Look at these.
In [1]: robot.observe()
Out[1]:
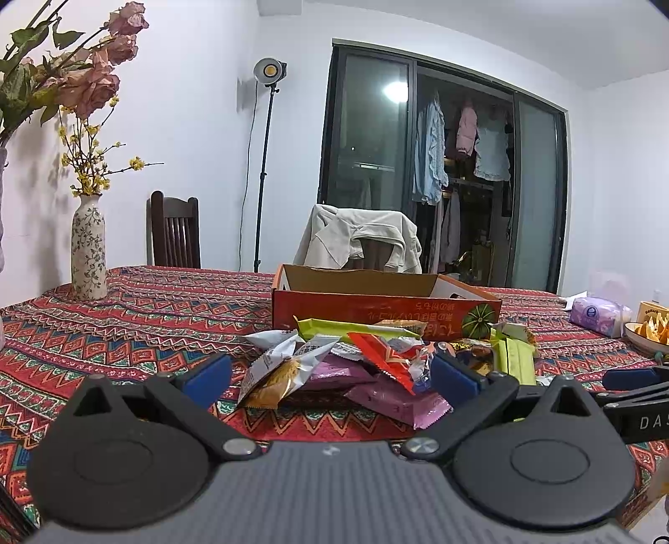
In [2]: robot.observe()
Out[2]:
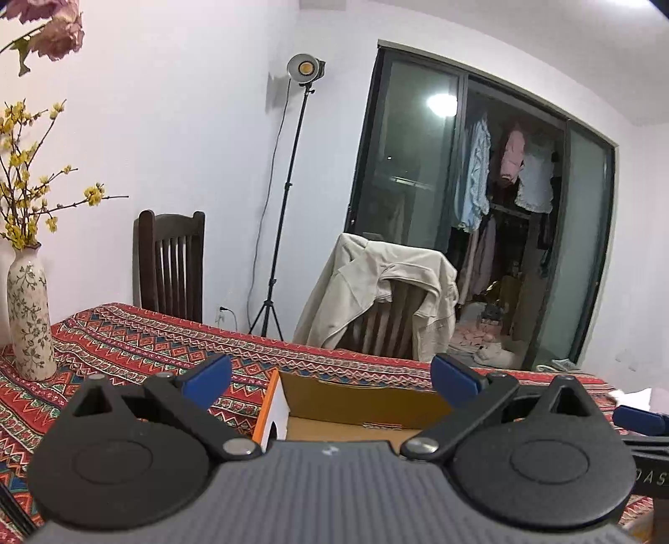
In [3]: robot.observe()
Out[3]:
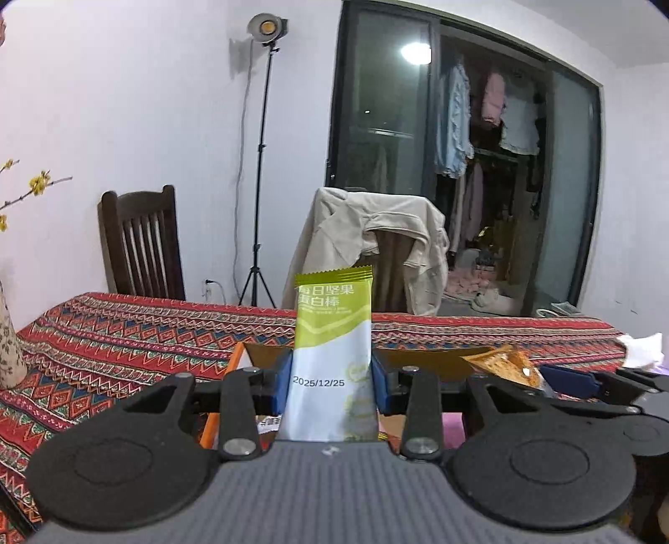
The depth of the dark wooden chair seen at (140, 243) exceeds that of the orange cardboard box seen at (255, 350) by 45.2 cm.
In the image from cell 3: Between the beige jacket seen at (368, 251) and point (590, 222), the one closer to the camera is the beige jacket seen at (368, 251).
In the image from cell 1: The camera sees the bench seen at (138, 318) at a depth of 40.5 cm.
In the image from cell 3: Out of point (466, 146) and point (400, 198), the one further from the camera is point (466, 146).
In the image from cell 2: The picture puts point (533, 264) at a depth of 332.5 cm.
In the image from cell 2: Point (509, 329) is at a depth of 354.8 cm.
